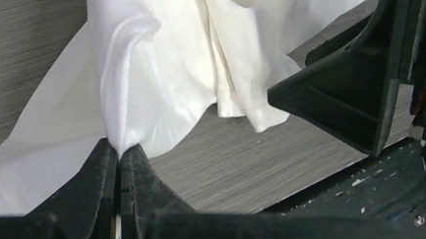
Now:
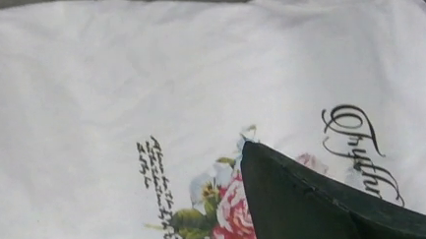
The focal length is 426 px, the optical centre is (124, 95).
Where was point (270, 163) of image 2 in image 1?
on the gripper
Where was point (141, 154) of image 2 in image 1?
out of view
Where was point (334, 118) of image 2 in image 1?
out of view
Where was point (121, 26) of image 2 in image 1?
out of view
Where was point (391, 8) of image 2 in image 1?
out of view
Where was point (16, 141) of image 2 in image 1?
out of view
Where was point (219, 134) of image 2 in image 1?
out of view
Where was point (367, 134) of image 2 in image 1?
out of view
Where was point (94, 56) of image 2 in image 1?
out of view
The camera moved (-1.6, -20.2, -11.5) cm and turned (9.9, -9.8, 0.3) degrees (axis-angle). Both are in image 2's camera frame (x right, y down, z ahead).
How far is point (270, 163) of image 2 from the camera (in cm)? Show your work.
In image 1: it moves with the camera, so can't triangulate
Depth by eye ≈ 12.0 cm
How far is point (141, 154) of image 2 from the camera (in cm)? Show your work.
In image 1: out of view, so can't triangulate
Depth by eye ≈ 43.2 cm
